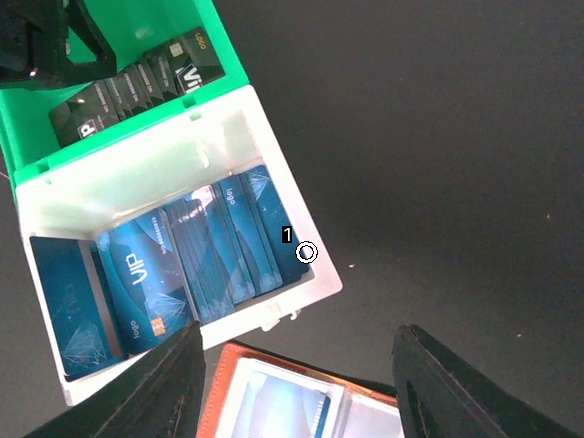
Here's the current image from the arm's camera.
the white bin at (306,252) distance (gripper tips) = 80 millimeters
